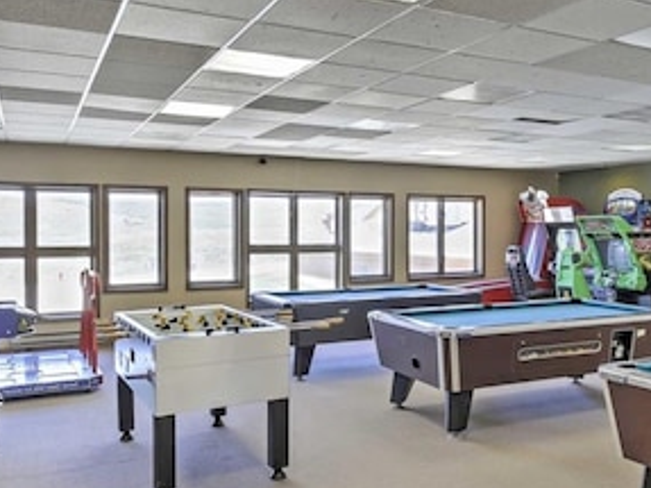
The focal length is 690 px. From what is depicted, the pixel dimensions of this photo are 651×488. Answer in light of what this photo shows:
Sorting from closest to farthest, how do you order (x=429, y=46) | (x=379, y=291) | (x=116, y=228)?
(x=429, y=46) < (x=379, y=291) < (x=116, y=228)

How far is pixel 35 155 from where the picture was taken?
8.52m

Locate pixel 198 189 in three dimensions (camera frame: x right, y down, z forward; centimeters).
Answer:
(-158, -69, 923)

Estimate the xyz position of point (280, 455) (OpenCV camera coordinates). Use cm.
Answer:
(-24, 120, 397)

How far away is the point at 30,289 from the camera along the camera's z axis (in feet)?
28.2

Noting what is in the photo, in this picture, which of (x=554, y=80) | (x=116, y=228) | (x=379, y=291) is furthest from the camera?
(x=116, y=228)

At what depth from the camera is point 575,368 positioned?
4.92 metres

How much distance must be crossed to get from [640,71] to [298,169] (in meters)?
5.96

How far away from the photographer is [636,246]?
7.83 m

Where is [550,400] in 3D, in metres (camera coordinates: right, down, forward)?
(1.84, 1.28, 5.44)

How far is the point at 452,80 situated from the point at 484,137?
2.81m

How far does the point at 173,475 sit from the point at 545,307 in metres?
3.65

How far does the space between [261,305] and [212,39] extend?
352 cm

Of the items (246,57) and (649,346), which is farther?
(649,346)

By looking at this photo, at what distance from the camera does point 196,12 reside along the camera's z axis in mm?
3410

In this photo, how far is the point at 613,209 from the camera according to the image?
336 inches

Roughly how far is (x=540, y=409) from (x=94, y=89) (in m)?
4.08

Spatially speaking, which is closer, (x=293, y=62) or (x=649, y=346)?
(x=293, y=62)

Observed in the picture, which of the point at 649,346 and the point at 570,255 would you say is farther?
the point at 570,255

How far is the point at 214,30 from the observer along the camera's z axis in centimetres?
370

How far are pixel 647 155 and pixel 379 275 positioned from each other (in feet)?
13.5

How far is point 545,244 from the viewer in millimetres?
9772

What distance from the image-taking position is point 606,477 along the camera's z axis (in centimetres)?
369
